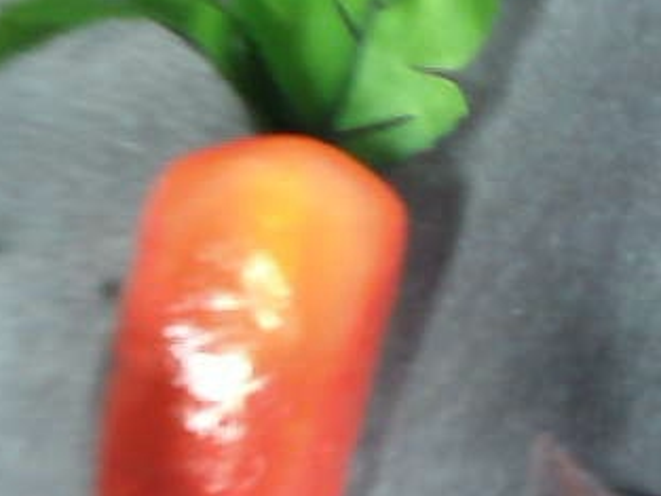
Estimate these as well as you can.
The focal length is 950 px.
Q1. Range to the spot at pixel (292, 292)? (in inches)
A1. 4.9 inches

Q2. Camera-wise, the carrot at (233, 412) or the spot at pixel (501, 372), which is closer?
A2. the carrot at (233, 412)

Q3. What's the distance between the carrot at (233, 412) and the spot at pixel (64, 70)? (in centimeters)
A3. 7.9 centimeters

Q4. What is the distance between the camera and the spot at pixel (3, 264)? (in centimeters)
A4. 16.4 centimeters

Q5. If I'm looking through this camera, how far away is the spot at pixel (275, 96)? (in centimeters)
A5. 14.2 centimeters

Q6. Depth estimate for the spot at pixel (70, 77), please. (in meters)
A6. 0.170 meters

